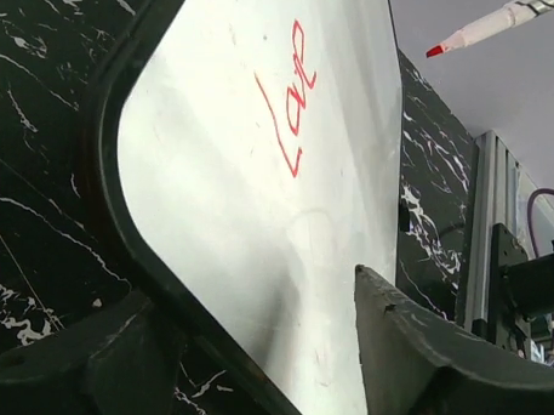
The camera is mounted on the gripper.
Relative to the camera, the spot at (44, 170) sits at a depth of 26 cm.
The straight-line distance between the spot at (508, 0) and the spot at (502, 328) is 43 cm.
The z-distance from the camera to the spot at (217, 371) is 28 cm.
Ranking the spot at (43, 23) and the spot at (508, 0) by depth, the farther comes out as the spot at (508, 0).
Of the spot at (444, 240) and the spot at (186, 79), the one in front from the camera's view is the spot at (186, 79).
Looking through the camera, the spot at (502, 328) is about 50 cm away.
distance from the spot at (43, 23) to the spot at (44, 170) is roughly 10 cm
